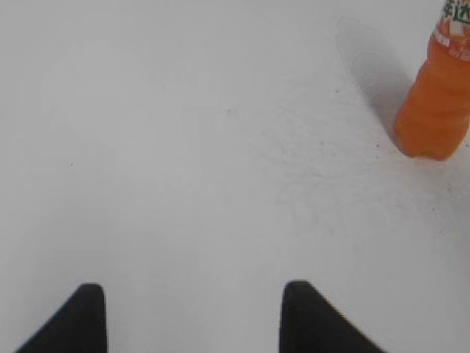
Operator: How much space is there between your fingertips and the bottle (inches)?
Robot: 14.4 inches
